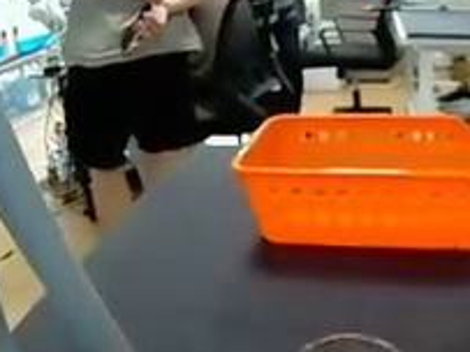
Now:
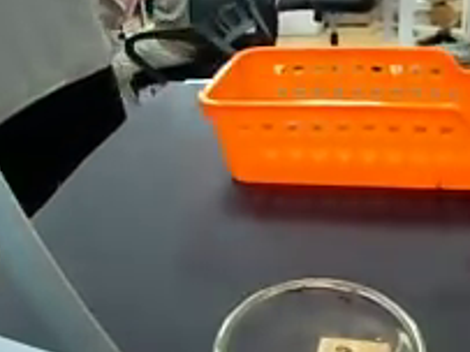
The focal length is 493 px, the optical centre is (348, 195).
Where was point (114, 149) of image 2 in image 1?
[149, 207]
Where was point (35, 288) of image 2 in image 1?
[91, 335]
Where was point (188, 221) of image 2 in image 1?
[222, 277]
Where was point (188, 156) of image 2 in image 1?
[220, 216]
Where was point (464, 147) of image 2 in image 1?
out of view
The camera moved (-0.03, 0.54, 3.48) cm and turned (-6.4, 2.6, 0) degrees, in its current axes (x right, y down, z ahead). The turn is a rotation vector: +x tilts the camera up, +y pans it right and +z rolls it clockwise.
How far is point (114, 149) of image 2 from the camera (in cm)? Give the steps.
Match in image 1: (149, 207)
Lens distortion: too large to triangulate
Depth ≈ 52.5 cm
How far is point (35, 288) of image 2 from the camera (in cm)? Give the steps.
Match in image 1: (91, 335)
Lens distortion: too large to triangulate
Depth ≈ 19.7 cm
